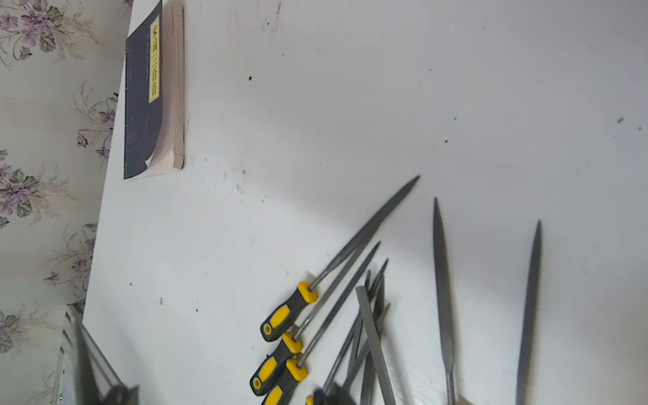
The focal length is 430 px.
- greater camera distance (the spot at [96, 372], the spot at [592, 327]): the spot at [96, 372]
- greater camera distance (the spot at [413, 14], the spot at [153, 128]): the spot at [153, 128]
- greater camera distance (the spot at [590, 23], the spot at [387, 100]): the spot at [387, 100]
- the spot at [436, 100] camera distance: 291 mm
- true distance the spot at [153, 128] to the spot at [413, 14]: 289 mm
